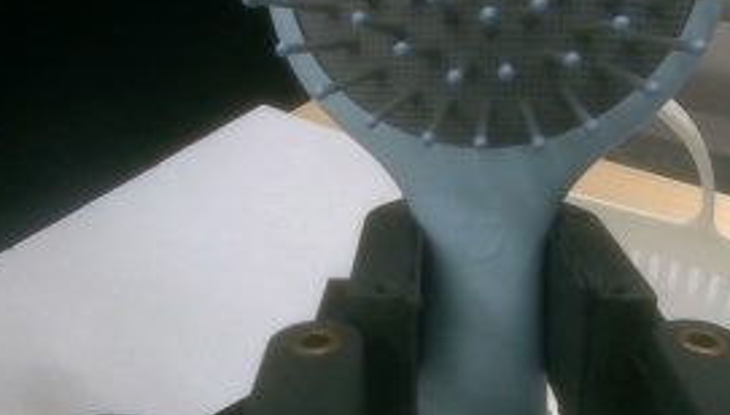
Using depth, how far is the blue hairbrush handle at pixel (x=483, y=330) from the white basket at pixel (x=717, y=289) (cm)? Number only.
18.2
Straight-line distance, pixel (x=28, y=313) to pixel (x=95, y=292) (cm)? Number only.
4.2
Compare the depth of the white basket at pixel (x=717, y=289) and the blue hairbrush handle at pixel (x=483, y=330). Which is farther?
white basket
